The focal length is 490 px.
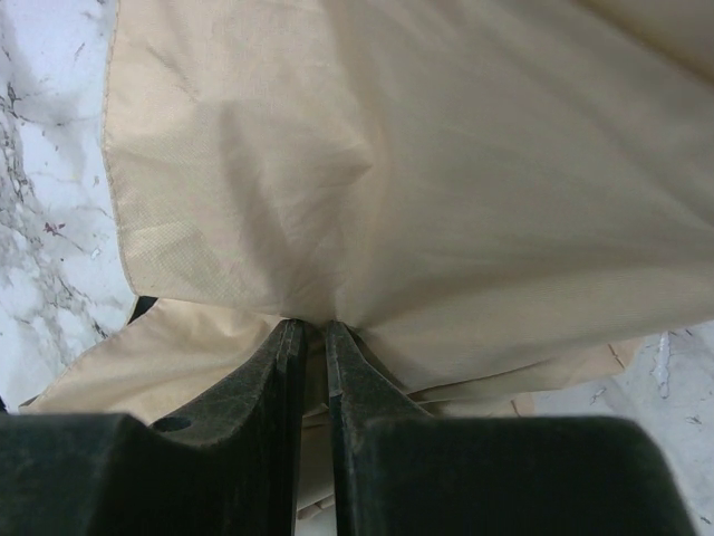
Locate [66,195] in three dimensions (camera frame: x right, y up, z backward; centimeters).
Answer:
(-13.4, 3.3, -21.5)

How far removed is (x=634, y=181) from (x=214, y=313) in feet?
0.397

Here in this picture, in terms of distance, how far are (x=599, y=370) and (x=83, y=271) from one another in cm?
19.9

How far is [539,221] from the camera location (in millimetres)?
121

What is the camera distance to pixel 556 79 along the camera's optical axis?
128 millimetres

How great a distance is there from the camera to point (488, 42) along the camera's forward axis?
12.9cm

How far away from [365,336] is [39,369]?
16.3 centimetres

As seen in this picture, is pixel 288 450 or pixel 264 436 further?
pixel 288 450

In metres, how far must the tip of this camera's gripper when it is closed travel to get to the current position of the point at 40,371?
0.143

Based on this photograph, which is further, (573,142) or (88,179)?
(88,179)

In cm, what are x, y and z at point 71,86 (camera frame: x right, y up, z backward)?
(-13.7, 8.7, -22.4)

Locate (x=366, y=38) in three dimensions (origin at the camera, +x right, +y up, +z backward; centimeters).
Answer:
(0.2, 5.6, -11.8)

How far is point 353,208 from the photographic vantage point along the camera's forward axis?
0.126 metres

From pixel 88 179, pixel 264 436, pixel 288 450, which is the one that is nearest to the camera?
pixel 264 436

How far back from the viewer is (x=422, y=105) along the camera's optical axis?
121 millimetres

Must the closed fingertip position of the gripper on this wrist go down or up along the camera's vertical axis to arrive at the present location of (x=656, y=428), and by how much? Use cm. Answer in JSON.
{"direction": "down", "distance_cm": 1.9}

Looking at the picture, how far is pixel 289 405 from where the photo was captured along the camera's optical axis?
0.364 ft

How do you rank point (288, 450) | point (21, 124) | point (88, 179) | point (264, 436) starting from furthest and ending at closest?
point (21, 124)
point (88, 179)
point (288, 450)
point (264, 436)

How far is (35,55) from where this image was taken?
0.240 m

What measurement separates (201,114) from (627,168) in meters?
0.106

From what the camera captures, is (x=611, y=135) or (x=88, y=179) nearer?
(x=611, y=135)

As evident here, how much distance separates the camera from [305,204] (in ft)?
0.414

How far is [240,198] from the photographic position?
122mm

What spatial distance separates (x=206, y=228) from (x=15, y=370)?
0.160 meters

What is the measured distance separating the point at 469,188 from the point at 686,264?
5.4 centimetres

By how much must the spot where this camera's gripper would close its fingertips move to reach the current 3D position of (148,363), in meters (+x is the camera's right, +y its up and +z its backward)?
(-0.053, -0.011, -0.002)

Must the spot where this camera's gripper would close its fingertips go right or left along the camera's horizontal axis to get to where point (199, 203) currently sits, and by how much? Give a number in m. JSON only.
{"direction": "left", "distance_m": 0.028}
